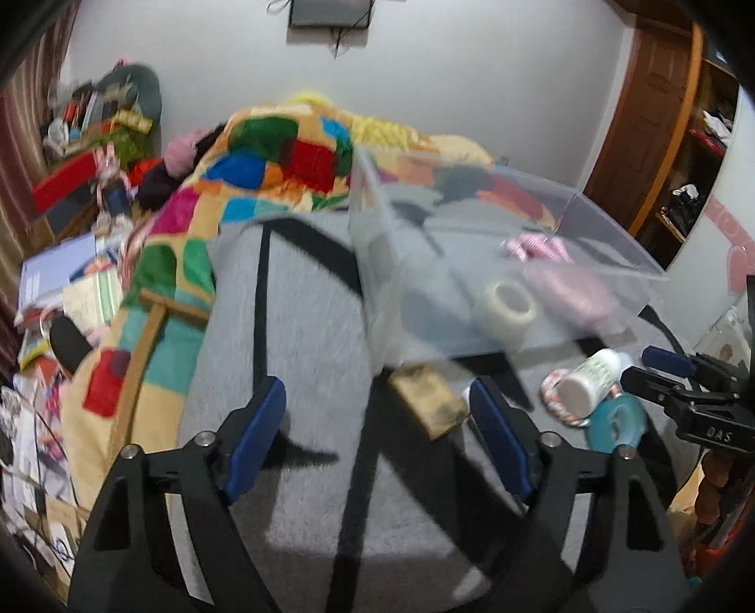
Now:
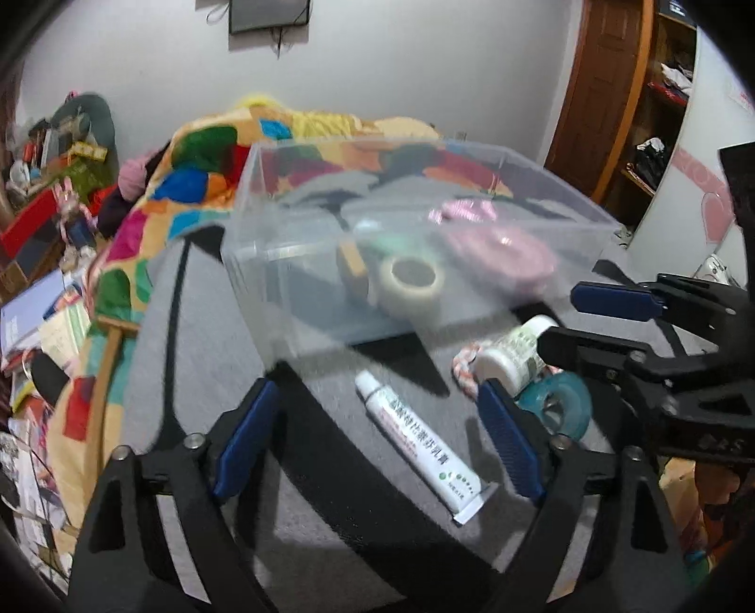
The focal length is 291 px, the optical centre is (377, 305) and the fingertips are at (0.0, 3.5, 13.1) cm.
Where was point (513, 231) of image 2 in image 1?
[586, 274]
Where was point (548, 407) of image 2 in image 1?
[610, 424]
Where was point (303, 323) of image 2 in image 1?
[410, 332]
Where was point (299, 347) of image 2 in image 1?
[407, 355]
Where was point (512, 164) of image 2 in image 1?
[578, 206]
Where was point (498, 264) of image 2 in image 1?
[573, 301]
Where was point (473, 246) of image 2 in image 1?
[553, 282]
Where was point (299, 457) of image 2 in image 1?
[412, 461]
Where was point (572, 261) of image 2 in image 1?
[623, 305]
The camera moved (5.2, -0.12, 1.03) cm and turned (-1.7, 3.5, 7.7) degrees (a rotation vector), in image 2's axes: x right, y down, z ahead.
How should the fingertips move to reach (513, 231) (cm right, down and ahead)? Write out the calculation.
Match in image 1: (586, 274)
Lens distortion: too large to triangulate
Depth by eye ≈ 13.0 cm
Right of the camera ≈ 6.7 cm
Down from the camera ≈ -3.6 cm
Offset = (right, down, depth) − fingertips = (6.7, -3.6, 13.0) − (0.0, 3.5, 13.1) = (6.7, -7.1, -0.1) cm
Between the fingers? no
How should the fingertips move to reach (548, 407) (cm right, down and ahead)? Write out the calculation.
Match in image 1: (610, 424)
Lens distortion: too large to triangulate
Depth by eye ≈ 12.9 cm
Right of the camera ≈ 9.1 cm
Down from the camera ≈ 5.5 cm
Offset = (right, down, depth) − fingertips = (9.1, 5.5, 12.9) − (0.0, 3.5, 13.1) = (9.1, 2.0, -0.2) cm
Between the fingers? no
